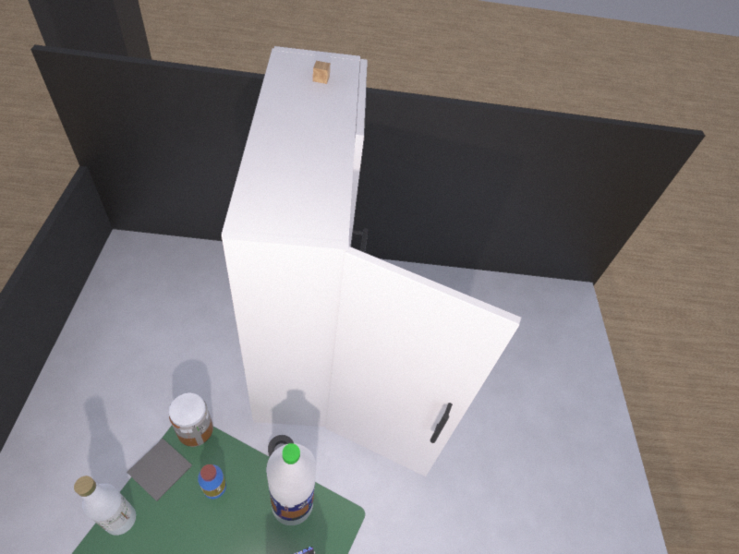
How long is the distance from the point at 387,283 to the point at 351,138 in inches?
11.52

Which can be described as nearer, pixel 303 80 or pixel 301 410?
pixel 303 80

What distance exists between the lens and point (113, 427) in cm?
116.1

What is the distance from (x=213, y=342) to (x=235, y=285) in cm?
58.5

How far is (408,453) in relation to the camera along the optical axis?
43.91 inches

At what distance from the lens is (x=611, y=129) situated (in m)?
1.167

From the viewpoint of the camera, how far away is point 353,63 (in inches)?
40.53

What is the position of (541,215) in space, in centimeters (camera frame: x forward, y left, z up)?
(138.5, -46.3, 16.5)

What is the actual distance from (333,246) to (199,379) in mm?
708

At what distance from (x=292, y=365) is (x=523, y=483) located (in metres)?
0.620

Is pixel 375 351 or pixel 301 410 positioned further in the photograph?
pixel 301 410

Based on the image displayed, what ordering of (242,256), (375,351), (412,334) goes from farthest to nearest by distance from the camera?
(375,351), (412,334), (242,256)

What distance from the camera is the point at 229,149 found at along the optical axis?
126.5cm

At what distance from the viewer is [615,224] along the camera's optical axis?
4.584 ft

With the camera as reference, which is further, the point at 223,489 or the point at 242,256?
the point at 223,489

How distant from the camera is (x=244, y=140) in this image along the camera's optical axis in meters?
1.243

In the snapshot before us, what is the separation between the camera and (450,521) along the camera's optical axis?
3.664 ft

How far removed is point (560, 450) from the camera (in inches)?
49.00

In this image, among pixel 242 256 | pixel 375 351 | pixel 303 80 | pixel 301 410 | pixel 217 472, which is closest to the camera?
pixel 242 256

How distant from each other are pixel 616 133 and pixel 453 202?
0.412 m

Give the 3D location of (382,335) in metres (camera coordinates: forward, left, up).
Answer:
(0.827, -0.022, -0.094)

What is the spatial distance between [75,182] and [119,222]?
0.212m

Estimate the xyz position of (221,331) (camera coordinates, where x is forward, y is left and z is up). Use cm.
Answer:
(134.3, 38.6, -14.3)
